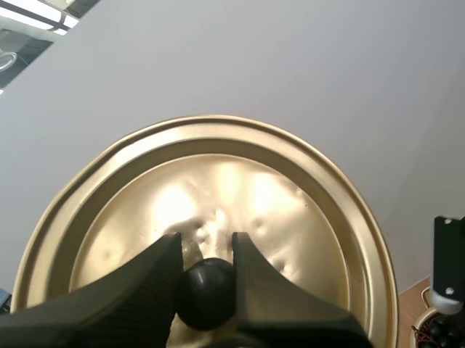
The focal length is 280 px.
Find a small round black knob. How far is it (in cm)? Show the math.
Location: (205, 290)
Edge pixels: (204, 259), (204, 330)
Span in the image = 330 - 259 = 71 px
Actual span: about 2.7 cm
Distance = focal length * actual span / span in the image = 280 * 2.7 / 71 = 10.6 cm
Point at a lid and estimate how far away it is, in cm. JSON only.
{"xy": [205, 177], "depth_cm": 15.1}
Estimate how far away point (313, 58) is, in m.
0.432
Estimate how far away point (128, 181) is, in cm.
15.1
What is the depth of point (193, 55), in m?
0.411
